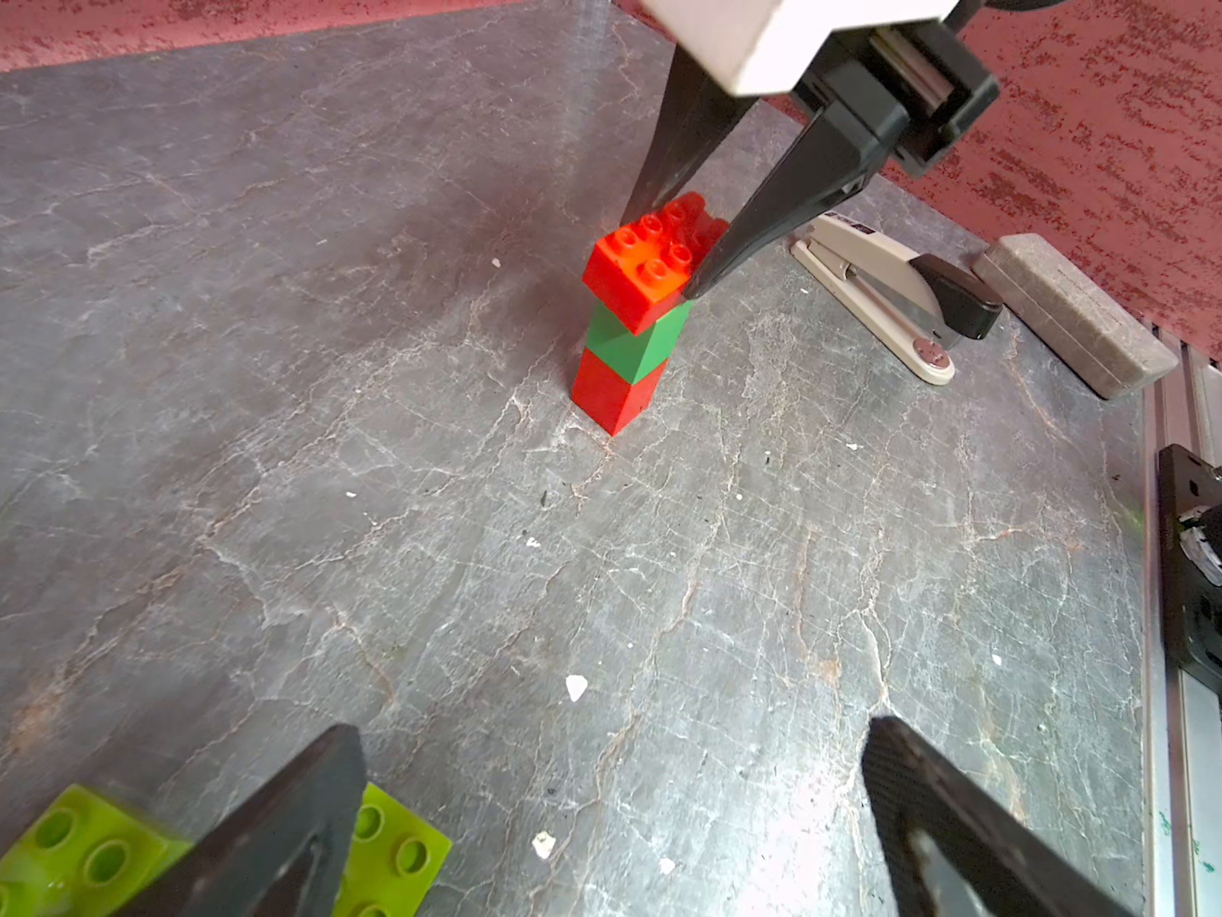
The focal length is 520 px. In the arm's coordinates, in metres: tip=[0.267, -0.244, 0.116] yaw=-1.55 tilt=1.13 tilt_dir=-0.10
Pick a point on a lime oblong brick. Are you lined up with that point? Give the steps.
Lime oblong brick: at (632, 354)
Going straight down, the gripper lands at: (541, 805)
Offset right in the image ≈ 0.021 m
Offset up in the image ≈ 0.157 m
Image right, in the arm's axes = (cos(yaw), sin(yaw)) = (cos(-1.55), sin(-1.55)) = (0.021, -1.000)
Image up, in the arm's axes = (-sin(yaw), cos(yaw)) = (1.000, 0.021)
Move = offset right × image right + offset up × image up = 0.021 × (0.021, -1.000) + 0.157 × (1.000, 0.021) = (0.157, -0.018) m
Goal = tip + move = (0.267, -0.244) + (0.157, -0.018) = (0.424, -0.262) m
Length of the move = √(0.157² + (-0.018)²) = 0.158 m
Lined up (within 0.02 m)? 0.158 ≥ 0.02, so no
